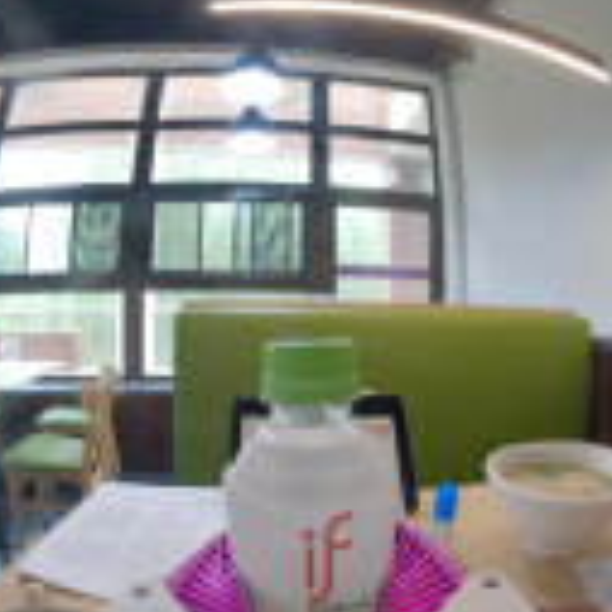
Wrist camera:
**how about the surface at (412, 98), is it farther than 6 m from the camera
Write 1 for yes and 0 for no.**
0

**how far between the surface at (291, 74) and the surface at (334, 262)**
The surface at (334, 262) lies at a distance from the surface at (291, 74) of about 1.62 m.

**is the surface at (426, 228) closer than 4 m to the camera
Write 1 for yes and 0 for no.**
1

